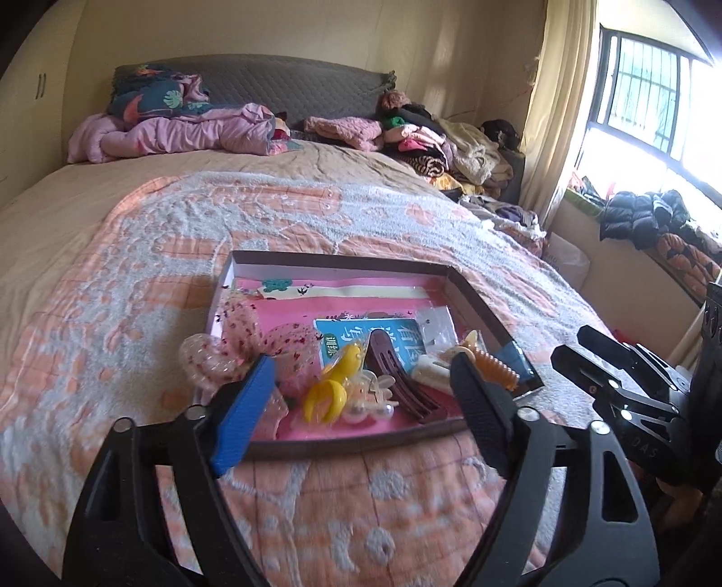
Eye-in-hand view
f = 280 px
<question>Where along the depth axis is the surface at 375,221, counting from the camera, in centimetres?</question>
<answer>58.7</answer>
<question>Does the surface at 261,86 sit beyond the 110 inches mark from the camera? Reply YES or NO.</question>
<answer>NO</answer>
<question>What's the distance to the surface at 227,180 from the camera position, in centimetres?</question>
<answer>59.3</answer>
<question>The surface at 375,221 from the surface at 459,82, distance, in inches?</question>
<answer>91.7</answer>
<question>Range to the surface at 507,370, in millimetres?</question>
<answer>224</answer>
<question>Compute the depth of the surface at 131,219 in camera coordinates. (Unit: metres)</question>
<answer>0.383</answer>
